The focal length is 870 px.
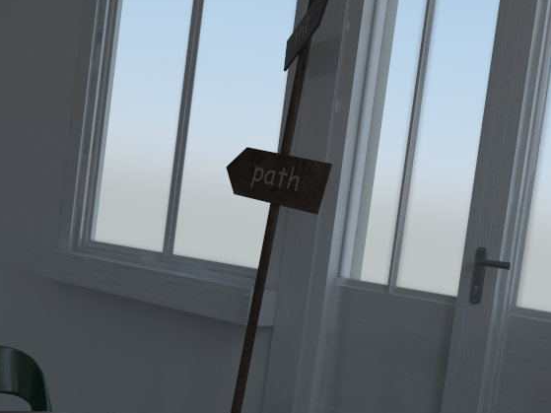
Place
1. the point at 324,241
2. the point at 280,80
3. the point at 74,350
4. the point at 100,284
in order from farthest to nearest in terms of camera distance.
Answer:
the point at 74,350 > the point at 100,284 > the point at 280,80 > the point at 324,241

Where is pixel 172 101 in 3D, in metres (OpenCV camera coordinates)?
(-0.46, -0.47, 3.90)

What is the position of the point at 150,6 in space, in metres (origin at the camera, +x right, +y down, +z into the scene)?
(-0.58, -0.92, 4.07)

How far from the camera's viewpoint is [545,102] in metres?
2.74

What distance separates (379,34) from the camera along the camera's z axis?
3179 millimetres

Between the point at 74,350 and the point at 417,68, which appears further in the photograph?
the point at 74,350

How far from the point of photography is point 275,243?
130 inches

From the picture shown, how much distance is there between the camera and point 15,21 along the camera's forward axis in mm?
4749

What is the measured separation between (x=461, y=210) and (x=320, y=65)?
0.77 metres

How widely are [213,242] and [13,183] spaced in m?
1.53

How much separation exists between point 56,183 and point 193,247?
40.2 inches

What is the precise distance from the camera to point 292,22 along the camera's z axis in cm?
347

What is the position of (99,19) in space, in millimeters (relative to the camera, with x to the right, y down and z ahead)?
(-852, -900, 4249)

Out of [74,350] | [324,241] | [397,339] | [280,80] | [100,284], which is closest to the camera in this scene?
[397,339]

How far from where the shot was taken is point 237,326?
341cm

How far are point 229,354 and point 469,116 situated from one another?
1295 millimetres

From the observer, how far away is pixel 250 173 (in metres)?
3.14

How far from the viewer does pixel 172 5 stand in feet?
13.0

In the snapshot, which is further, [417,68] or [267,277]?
[267,277]

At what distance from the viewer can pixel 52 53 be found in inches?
176

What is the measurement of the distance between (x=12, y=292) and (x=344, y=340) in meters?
2.17

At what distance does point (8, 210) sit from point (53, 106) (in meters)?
0.64
